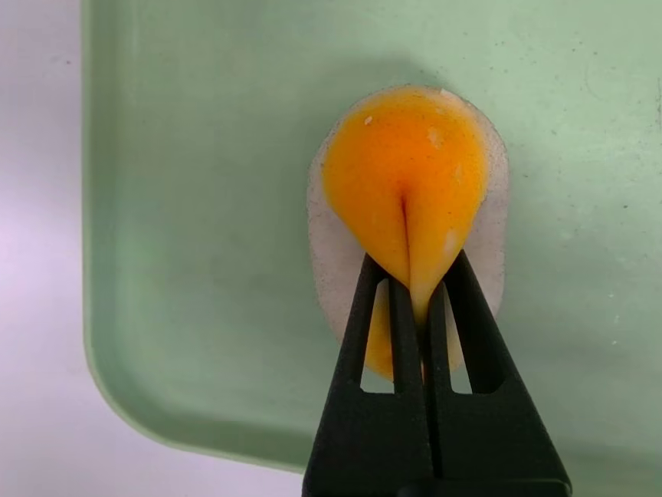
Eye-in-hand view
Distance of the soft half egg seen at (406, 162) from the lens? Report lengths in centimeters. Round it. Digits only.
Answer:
10
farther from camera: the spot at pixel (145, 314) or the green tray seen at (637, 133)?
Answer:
spot at pixel (145, 314)
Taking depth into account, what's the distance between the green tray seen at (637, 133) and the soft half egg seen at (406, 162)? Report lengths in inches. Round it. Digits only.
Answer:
3
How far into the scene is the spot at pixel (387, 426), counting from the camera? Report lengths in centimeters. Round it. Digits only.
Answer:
7
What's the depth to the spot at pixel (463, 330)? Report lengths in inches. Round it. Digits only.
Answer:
4
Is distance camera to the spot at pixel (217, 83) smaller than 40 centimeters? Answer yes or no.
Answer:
Yes.
